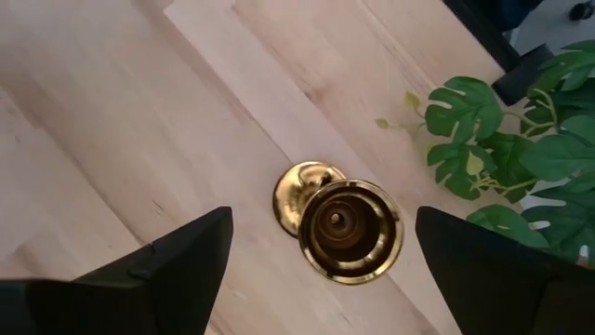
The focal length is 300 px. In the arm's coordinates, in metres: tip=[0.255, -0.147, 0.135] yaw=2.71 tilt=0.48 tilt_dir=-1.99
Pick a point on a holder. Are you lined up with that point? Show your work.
Holder: pixel (349, 228)
Where the gripper would land: (327, 223)
Offset right in the picture ≈ 0.008 m
Offset up in the picture ≈ -0.002 m
Picture right, in the arm's axes = (cos(yaw), sin(yaw)) = (cos(2.71), sin(2.71)) = (-0.908, 0.418)
Picture up, in the arm's axes = (-sin(yaw), cos(yaw)) = (-0.418, -0.908)
Move = offset right × picture right + offset up × picture up = 0.008 × (-0.908, 0.418) + (-0.002) × (-0.418, -0.908) = (-0.006, 0.005) m
Goal = tip + move = (0.255, -0.147) + (-0.006, 0.005) = (0.249, -0.142) m
Distance to move = √((-0.006)² + 0.005²) = 0.008 m
Lined up (within 0.02 m)? 0.008 < 0.02, so yes
